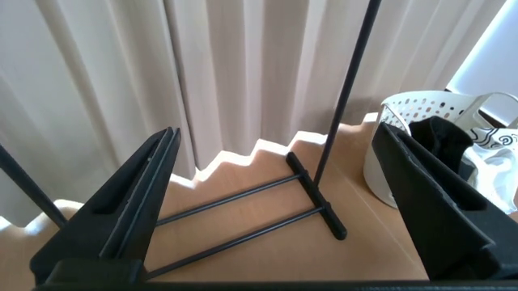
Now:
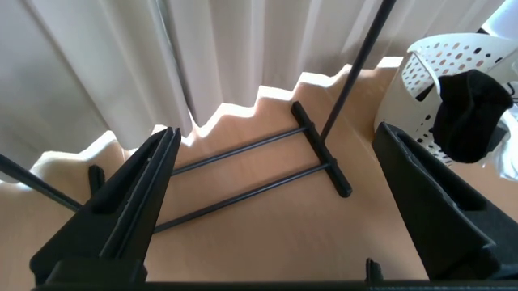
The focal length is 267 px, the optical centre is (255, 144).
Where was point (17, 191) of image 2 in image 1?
[22, 235]
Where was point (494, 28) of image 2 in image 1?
[456, 88]
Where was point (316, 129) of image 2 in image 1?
[310, 175]
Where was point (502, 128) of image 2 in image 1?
[469, 165]
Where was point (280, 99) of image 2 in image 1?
[277, 152]
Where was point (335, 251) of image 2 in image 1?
out of view
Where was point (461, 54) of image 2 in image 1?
[430, 108]
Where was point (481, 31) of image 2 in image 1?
[448, 91]
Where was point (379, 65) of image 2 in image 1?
[364, 121]
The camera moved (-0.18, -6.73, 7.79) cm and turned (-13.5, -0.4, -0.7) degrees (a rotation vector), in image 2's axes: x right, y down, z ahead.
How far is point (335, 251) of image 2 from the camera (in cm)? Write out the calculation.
Same point in image 1: out of view, so can't triangulate
Depth ≈ 80.7 cm
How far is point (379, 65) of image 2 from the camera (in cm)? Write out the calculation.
Same point in image 1: (364, 121)
Lens distortion: small
Corrected for the turn = (364, 121) rotated by (13.5, 0.4, 0.7) degrees = (372, 56)
Disparity in y = 56 - 65 = -9 px, too small to triangulate
Depth ≈ 120.6 cm
